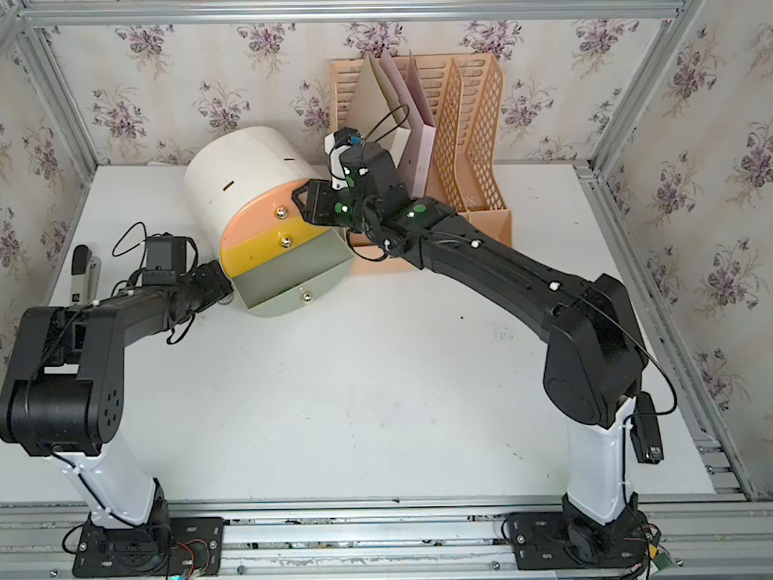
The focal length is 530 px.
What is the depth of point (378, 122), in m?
0.988
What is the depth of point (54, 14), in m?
0.944
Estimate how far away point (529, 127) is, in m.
1.212
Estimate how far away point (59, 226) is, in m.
1.139
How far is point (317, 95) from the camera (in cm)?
114.9
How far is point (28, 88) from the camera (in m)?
1.039
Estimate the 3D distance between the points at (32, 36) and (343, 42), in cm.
57.6
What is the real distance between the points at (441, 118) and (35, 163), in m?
0.834
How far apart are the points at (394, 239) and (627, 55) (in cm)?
75.1
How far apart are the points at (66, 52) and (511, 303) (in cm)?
97.1
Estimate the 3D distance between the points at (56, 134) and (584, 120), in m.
1.151
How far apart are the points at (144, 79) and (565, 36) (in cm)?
85.4
